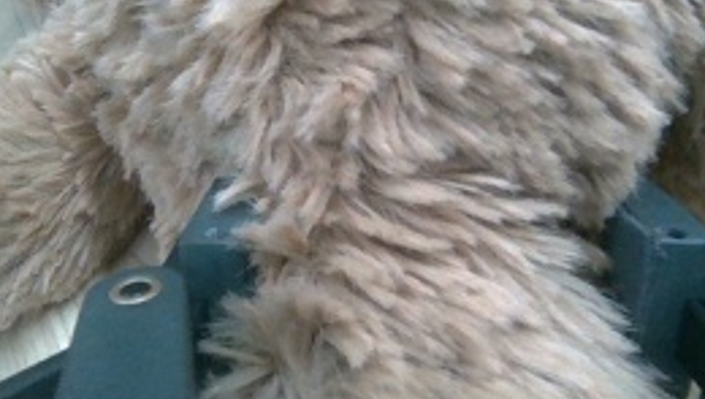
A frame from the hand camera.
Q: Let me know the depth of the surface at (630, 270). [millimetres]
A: About 75 mm from the camera.
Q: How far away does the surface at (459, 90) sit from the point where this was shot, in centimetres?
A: That's 7.1 cm.
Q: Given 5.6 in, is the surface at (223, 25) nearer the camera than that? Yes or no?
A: yes
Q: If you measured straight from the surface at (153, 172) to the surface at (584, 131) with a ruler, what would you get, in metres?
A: Roughly 0.067 m in a straight line.
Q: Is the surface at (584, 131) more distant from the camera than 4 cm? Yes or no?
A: yes
